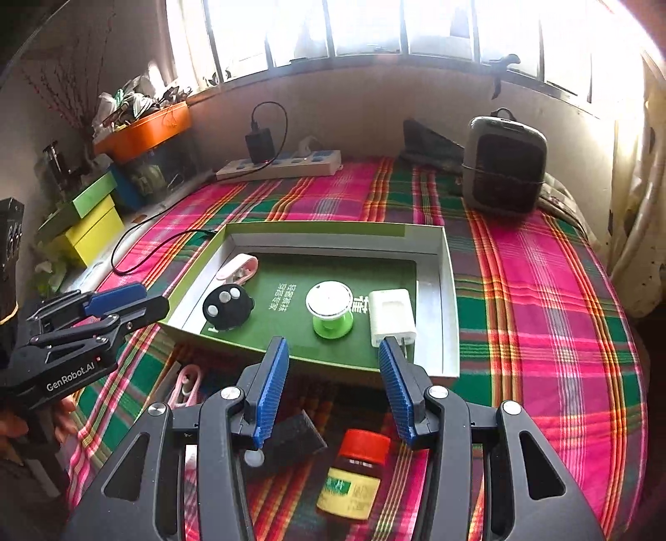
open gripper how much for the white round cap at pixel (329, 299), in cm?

3.4

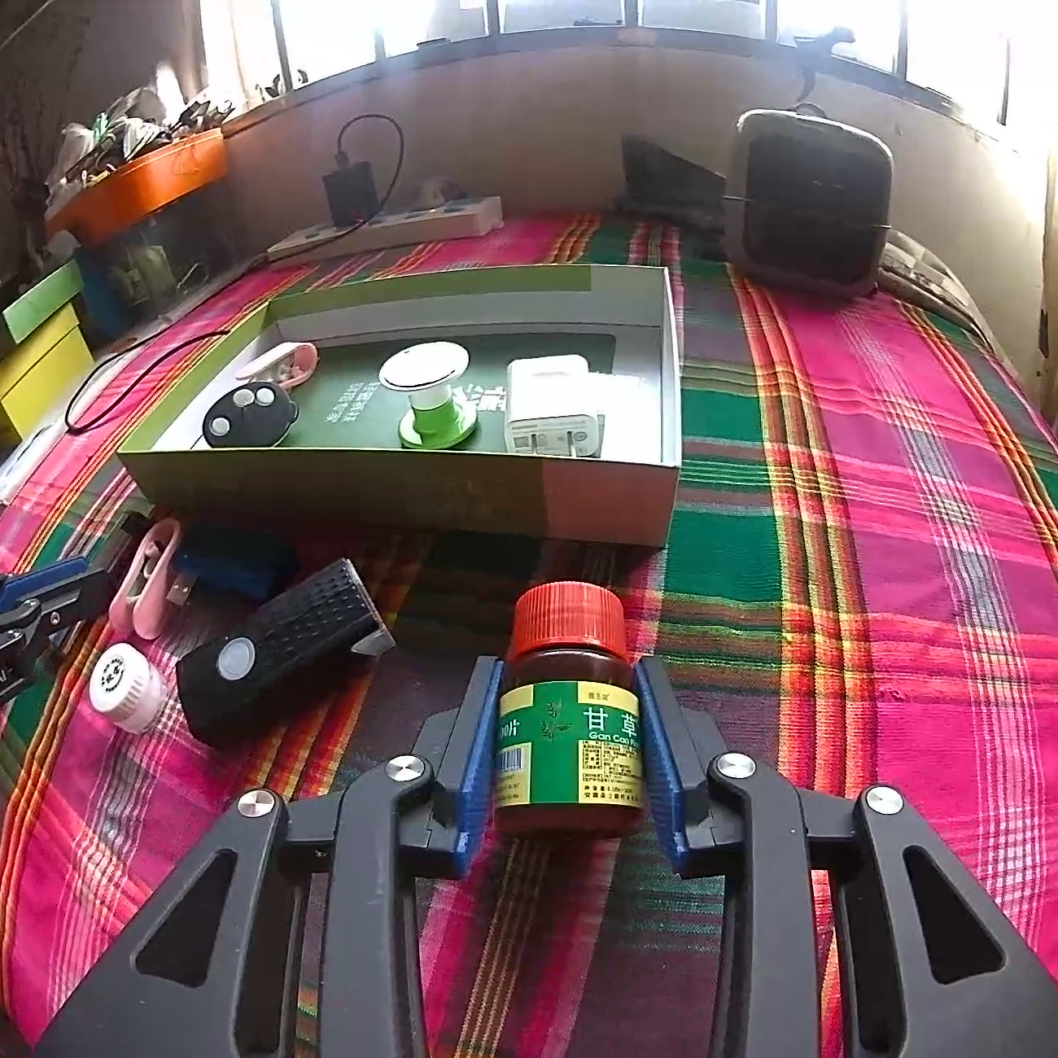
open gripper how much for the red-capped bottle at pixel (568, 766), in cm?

2.8

